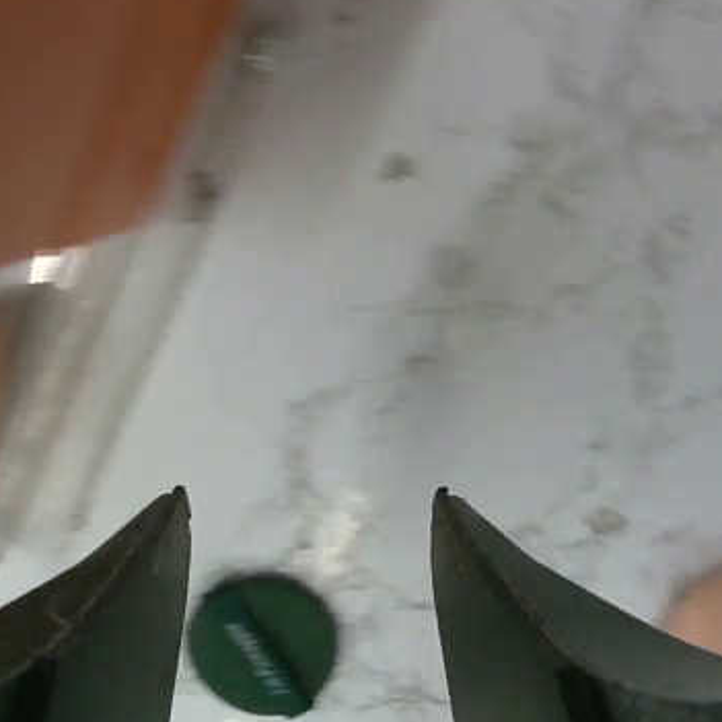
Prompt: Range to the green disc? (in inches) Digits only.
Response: 10.3

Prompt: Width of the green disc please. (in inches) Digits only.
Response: 2.0

